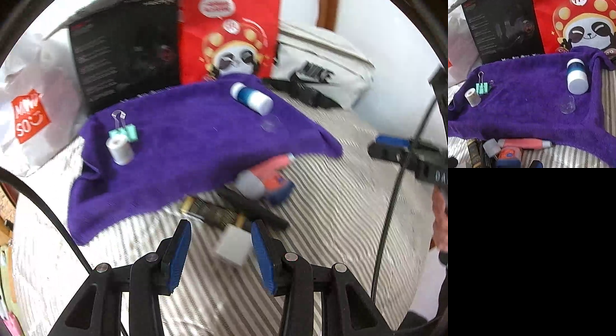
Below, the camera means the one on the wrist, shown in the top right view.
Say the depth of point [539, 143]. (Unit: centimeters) 22.1 centimeters
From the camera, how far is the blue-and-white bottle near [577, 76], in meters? 0.273 meters
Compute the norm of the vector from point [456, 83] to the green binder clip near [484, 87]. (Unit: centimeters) 19.7 centimeters
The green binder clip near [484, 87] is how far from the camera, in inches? 15.6 inches
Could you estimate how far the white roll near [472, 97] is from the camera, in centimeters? 36.2 centimeters
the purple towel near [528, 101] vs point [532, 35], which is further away point [532, 35]
